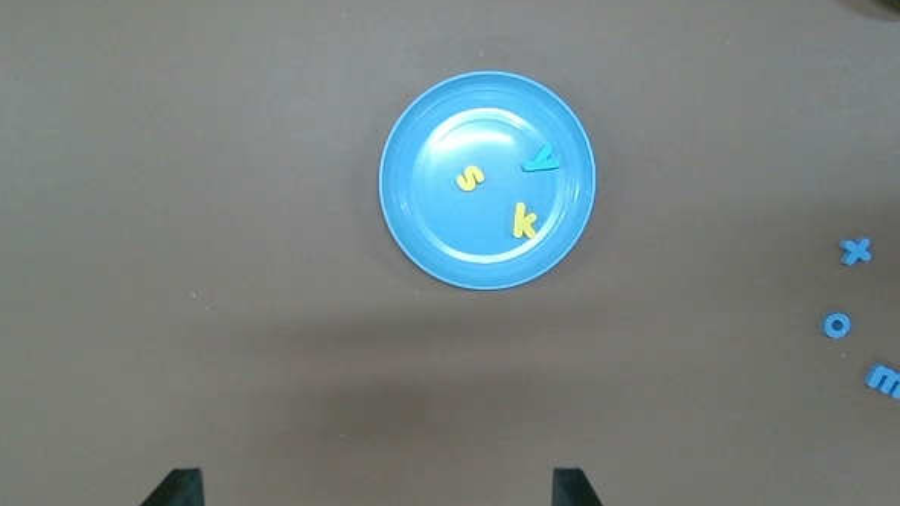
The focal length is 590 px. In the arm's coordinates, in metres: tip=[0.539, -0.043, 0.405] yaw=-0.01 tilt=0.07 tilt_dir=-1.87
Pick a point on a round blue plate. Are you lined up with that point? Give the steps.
Round blue plate: at (489, 163)
Where the gripper would land: (414, 262)
Gap right in the image ~ 0.071 m
Gap up in the image ~ 0.089 m
Image right, in the arm's axes = (cos(yaw), sin(yaw)) = (cos(-0.01), sin(-0.01)) = (1.000, -0.010)
Image up, in the arm's axes = (-sin(yaw), cos(yaw)) = (0.010, 1.000)
Move = gap right * image right + gap up * image up = 0.071 * (1.000, -0.010) + 0.089 * (0.010, 1.000) = (0.072, 0.088) m
Goal = tip + move = (0.539, -0.043) + (0.072, 0.088) = (0.611, 0.045) m
Distance to move = sqrt(0.072**2 + 0.088**2) = 0.114 m
Lined up (within 0.02 m)? 0.114 >= 0.02, so no
